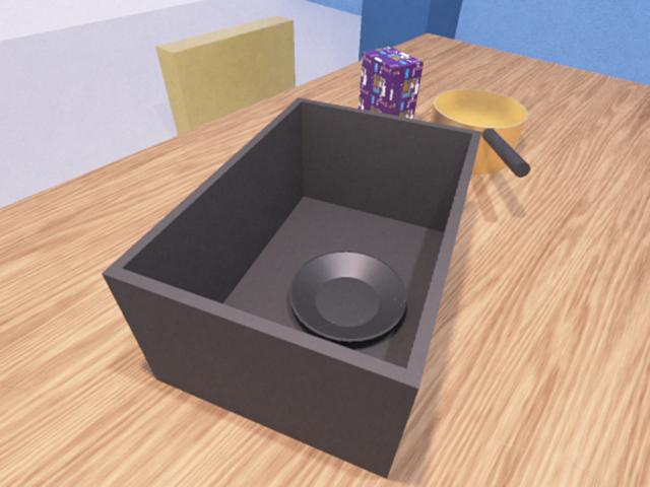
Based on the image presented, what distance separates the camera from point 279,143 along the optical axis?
0.55m

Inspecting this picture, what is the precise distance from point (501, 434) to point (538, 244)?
0.32 meters

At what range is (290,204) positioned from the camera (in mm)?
646

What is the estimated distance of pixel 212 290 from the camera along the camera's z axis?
1.588ft

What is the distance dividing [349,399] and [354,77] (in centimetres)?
98.5

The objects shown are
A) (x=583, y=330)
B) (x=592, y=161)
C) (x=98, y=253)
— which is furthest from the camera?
(x=592, y=161)

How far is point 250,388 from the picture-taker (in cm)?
36.0

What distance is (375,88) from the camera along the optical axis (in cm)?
75.7

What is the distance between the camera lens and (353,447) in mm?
357

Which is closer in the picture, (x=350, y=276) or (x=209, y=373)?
(x=209, y=373)

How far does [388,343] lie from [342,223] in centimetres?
22.5

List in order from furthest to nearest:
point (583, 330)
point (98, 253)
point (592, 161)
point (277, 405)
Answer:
point (592, 161) → point (98, 253) → point (583, 330) → point (277, 405)

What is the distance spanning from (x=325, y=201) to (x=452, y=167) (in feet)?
0.71

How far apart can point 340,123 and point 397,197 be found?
141mm

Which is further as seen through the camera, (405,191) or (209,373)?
(405,191)

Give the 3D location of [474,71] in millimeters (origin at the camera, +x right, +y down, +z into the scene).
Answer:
(427, -491, 1155)

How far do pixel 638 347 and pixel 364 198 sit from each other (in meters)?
0.40

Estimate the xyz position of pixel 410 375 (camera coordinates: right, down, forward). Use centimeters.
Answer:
(5.6, 8.7, 26.5)

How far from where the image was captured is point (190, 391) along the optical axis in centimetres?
42.4

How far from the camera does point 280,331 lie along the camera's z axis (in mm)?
289

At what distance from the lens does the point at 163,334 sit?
0.36m

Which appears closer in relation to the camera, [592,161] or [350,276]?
[350,276]

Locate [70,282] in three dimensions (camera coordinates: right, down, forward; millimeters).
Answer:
(-342, 52, 544)
